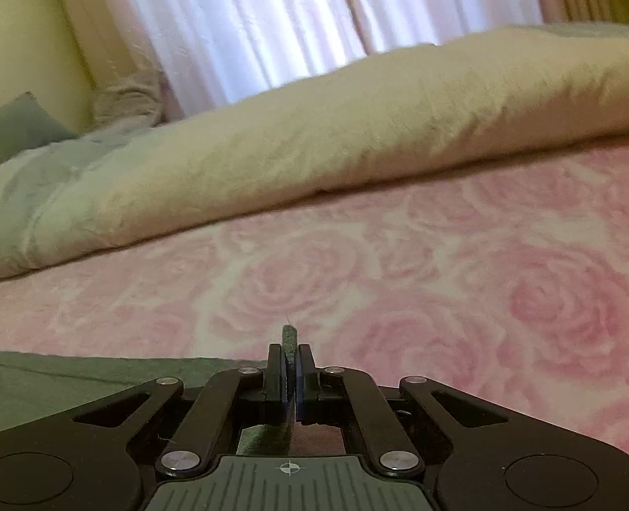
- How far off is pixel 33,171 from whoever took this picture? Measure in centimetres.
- 75.6 centimetres
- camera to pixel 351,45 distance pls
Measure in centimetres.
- 123.4 centimetres
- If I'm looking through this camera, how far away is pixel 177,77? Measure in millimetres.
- 1380 millimetres
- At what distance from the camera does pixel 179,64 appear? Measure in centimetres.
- 135.2 centimetres
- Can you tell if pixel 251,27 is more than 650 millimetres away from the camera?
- yep
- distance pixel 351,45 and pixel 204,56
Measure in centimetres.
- 60.8 centimetres
